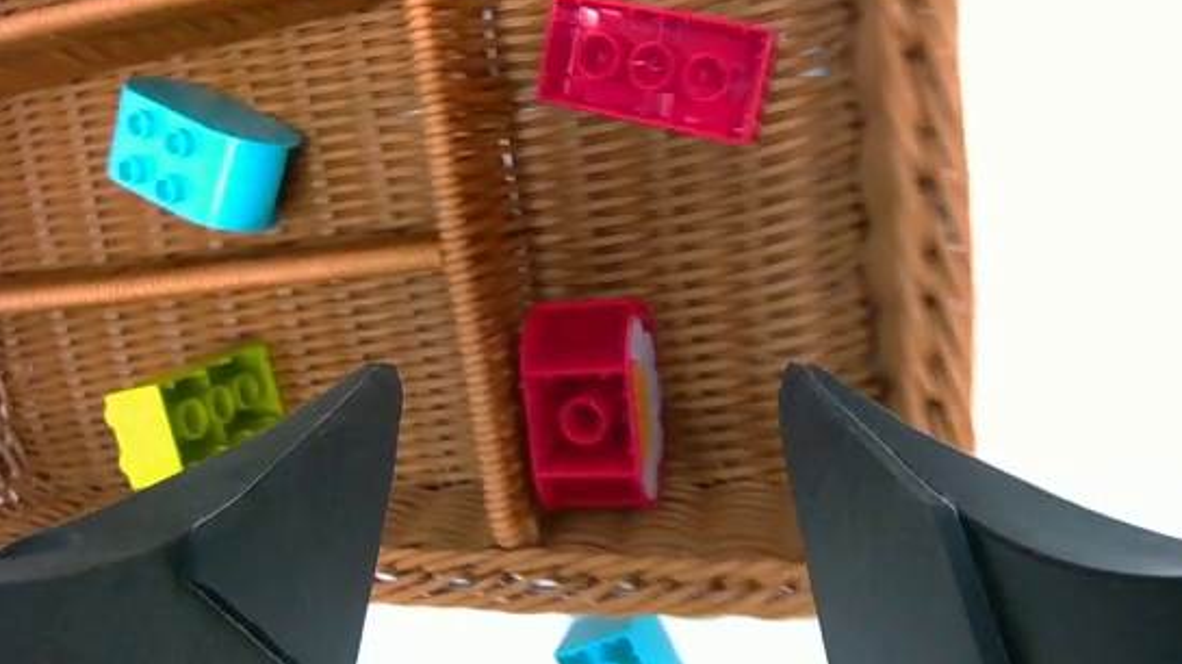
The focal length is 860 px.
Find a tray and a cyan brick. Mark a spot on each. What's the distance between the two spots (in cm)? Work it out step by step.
Tray: at (896, 55), depth ≈ 19.4 cm
Cyan brick: at (204, 152), depth ≈ 27.1 cm
Difference across the image ≈ 19.5 cm
Depth difference = 27.1 − 19.4 = 7.7 cm
Straight-line distance = √(difference across the image² + depth difference²) = √(19.5² + 7.7²) = 21.0 cm
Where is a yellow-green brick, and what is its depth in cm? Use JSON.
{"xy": [200, 409], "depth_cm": 28.2}
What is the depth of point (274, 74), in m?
0.31
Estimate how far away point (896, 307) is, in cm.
21.1
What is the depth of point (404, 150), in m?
0.30
